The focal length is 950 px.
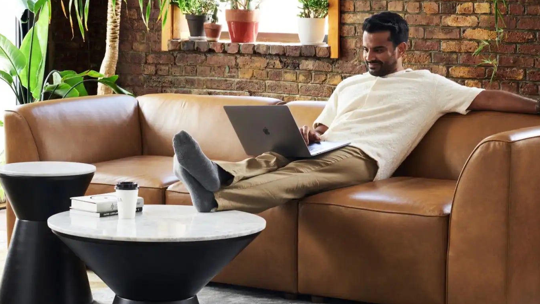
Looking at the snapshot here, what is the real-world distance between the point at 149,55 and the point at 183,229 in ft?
10.8

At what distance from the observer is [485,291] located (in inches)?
128

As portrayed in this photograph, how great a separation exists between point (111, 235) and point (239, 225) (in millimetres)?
419

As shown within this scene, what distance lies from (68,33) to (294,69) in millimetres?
1594

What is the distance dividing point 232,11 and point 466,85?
1.52m

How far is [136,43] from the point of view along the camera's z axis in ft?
20.1

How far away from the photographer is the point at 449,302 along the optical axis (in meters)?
3.33

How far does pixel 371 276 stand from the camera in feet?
11.4

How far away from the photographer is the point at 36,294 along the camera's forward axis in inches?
138

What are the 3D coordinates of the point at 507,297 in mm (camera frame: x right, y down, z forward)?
(815, 497, 3227)

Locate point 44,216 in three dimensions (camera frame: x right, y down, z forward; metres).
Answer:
(-0.84, 0.24, 3.56)

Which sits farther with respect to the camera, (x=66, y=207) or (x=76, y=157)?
(x=76, y=157)

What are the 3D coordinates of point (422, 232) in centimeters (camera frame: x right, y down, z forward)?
(54, 28, 334)

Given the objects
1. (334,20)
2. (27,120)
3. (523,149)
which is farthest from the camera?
(334,20)

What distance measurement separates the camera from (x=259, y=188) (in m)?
3.50

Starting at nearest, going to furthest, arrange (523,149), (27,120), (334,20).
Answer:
(523,149)
(27,120)
(334,20)

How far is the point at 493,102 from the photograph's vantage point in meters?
3.90

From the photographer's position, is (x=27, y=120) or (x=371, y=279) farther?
(x=27, y=120)

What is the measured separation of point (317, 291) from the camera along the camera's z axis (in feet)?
11.9

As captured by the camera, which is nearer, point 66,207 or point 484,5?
point 66,207

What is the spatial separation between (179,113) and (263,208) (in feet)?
4.30

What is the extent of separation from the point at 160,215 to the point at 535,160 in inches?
51.8

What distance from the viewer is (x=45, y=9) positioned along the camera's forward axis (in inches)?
207
